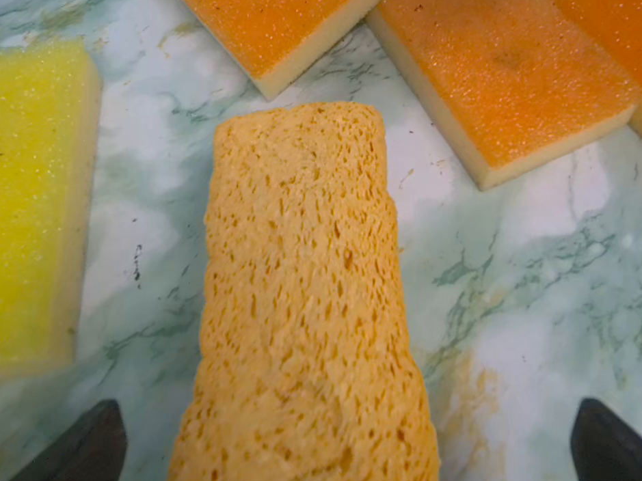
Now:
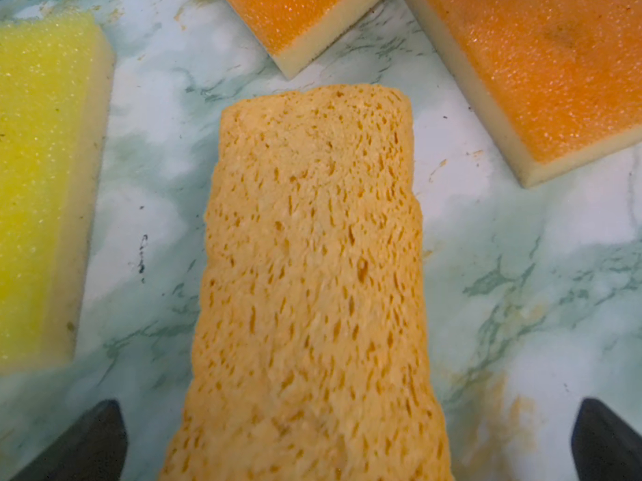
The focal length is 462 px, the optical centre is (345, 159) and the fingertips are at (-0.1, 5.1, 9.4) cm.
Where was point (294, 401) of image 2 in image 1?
[293, 373]
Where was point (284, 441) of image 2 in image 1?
[286, 407]
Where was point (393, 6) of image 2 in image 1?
[361, 35]
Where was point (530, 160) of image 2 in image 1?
[485, 165]
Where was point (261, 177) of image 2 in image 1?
[254, 184]
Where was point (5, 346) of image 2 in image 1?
[16, 347]
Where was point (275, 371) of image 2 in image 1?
[276, 348]
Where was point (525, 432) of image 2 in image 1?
[490, 398]
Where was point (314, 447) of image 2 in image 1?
[312, 410]
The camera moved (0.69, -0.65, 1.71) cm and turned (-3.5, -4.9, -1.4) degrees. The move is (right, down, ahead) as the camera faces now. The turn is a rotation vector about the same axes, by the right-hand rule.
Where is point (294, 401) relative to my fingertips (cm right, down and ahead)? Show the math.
Match in image 1: (293, 373)
Lens distortion: small
Corrected for the turn = (293, 373) rotated by (3.5, 4.9, 1.4) degrees = (329, 338)
Parallax in y = 338 − 401 = -63 px
Pixels from centre = 338 − 159 = 179 px
Depth = (focal length × move down − pixels from centre × move ahead) ÷ parallax = (462 × (-0.65) − 179 × 1.71) ÷ (-63) = (-300.3 − 306.09) ÷ (-63) = -606.39 ÷ (-63) = 9.6 cm
Right of the camera ≈ -1.1 cm
Down from the camera ≈ 4.8 cm
From the fingertips = (right, down, depth) − fingertips = (-1.1, 4.8, 9.6) − (-0.1, 5.1, 9.4) = (-1.0, -0.3, 0.2) cm
Would closing now pinch that exact spot? yes
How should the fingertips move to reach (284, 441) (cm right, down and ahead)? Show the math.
Match in image 1: (286, 407)
Lens distortion: small
Corrected for the turn = (286, 407) rotated by (3.5, 4.9, 1.4) degrees = (322, 369)
Parallax in y = 369 − 441 = -72 px
Pixels from centre = 369 − 159 = 210 px
Depth = (focal length × move down − pixels from centre × move ahead) ÷ parallax = (462 × (-0.65) − 210 × 1.71) ÷ (-72) = (-300.3 − 359.1) ÷ (-72) = -659.4 ÷ (-72) = 9.2 cm
Right of the camera ≈ -1.2 cm
Down from the camera ≈ 5.3 cm
From the fingertips = (right, down, depth) − fingertips = (-1.2, 5.3, 9.2) − (-0.1, 5.1, 9.4) = (-1.1, 0.2, -0.2) cm
Would closing now pinch that exact spot? yes
